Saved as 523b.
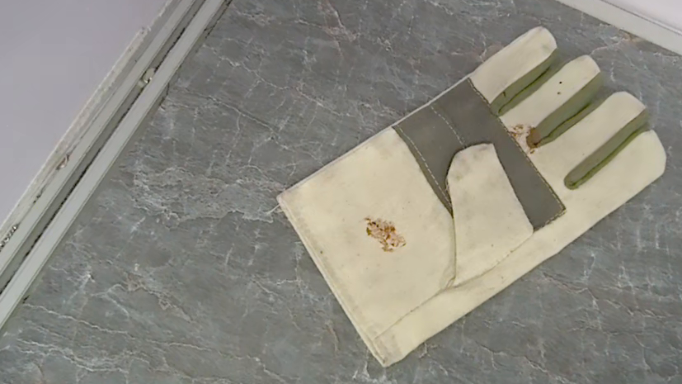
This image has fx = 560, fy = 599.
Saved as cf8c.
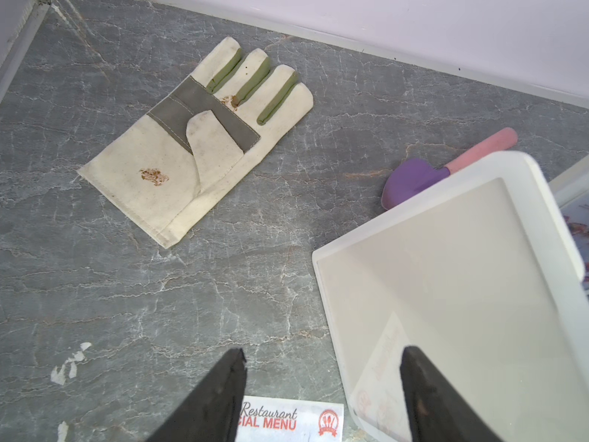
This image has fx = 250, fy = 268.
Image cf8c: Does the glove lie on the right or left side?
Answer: Left
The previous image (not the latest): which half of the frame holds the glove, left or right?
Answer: Right
